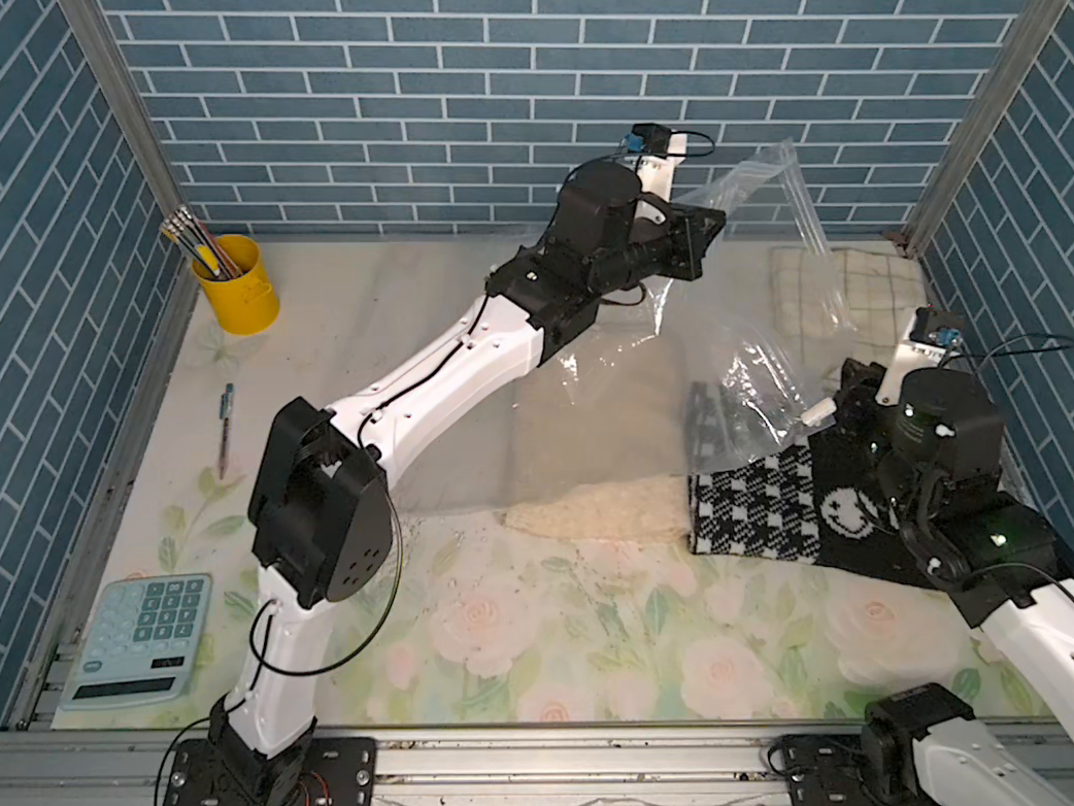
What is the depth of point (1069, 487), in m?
0.927
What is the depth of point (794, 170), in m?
0.893
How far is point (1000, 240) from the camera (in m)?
1.066
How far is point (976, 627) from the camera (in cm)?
53.3
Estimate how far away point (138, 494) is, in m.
0.952
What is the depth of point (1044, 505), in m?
0.977
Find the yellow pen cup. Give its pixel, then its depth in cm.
(245, 304), 105.8 cm
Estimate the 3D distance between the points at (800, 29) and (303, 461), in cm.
83.2
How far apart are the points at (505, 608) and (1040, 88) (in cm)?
93.8
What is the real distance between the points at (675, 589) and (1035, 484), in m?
0.522
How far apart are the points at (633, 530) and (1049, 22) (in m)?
0.823
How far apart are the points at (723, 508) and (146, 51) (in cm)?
93.6
